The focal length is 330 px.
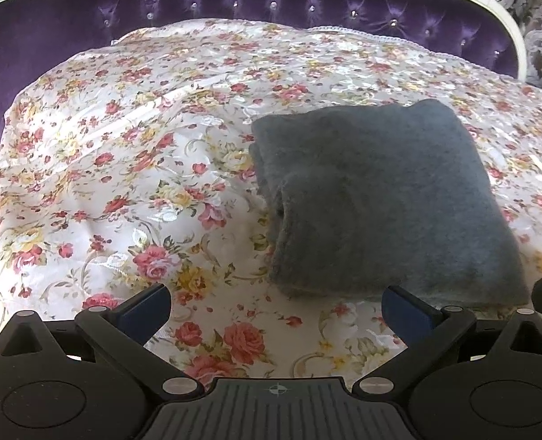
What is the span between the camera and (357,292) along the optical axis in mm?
176

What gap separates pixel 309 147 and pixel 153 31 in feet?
1.87

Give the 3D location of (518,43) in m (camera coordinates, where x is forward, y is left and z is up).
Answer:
(0.581, -0.628, 0.445)

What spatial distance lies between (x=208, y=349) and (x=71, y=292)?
87 millimetres

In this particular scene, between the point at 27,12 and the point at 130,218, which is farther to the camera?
the point at 27,12

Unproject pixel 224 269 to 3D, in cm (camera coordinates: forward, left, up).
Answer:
(21.7, 3.1, -3.3)

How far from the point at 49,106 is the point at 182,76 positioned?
0.693 ft

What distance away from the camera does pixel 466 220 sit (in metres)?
0.21

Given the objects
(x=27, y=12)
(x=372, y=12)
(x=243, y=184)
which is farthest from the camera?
(x=372, y=12)

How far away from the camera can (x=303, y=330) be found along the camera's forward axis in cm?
19.0

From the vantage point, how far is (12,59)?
0.40m

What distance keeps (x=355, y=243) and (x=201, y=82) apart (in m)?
0.33

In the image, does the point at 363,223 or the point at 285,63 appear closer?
the point at 363,223

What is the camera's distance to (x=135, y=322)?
105mm

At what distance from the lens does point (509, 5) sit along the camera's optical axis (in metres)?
0.54

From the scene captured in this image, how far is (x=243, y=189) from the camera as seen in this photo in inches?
10.99

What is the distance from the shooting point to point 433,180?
23.7cm

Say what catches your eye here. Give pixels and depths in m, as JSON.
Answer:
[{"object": "floral cloth", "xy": [124, 163], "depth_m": 0.316}, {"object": "grey fuzzy garment", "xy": [375, 199], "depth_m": 0.214}]
